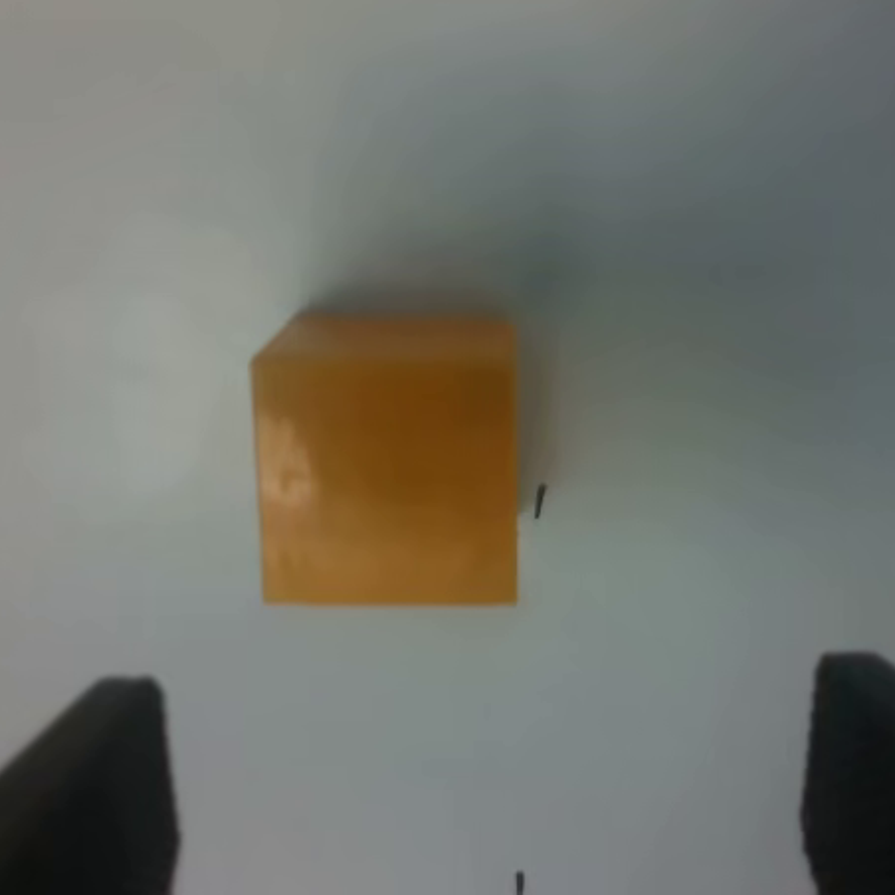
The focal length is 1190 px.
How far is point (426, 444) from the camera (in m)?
0.170
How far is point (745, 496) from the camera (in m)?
0.213
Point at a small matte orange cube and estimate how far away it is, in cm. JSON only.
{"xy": [389, 462], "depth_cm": 17.1}
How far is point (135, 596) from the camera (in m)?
0.228
